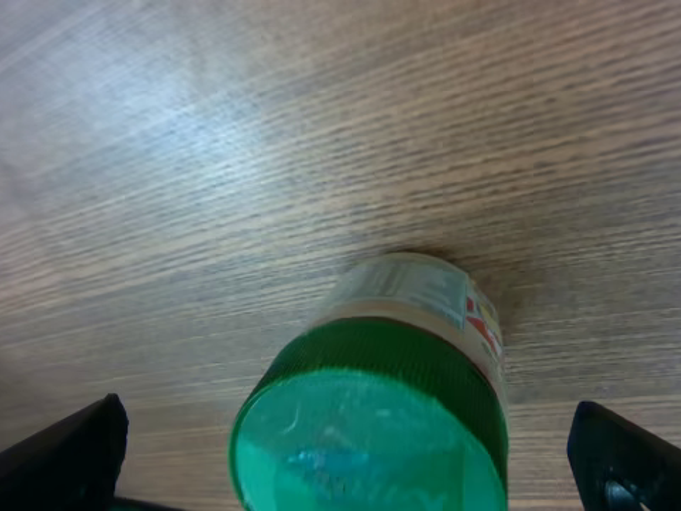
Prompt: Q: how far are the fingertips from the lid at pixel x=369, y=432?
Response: 0.3 inches.

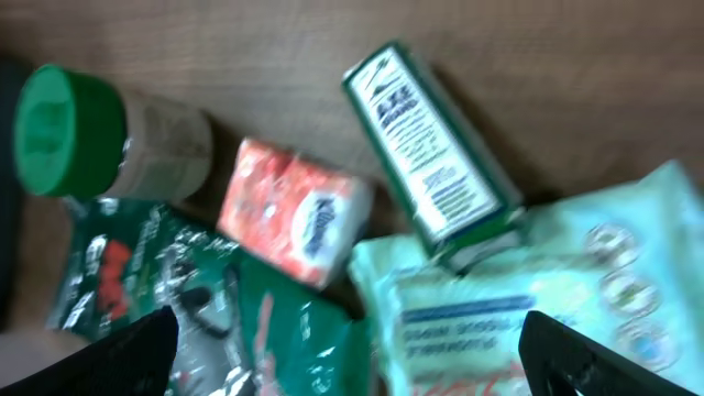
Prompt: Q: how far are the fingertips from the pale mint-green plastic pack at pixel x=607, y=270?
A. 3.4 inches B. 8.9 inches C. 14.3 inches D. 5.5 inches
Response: A.

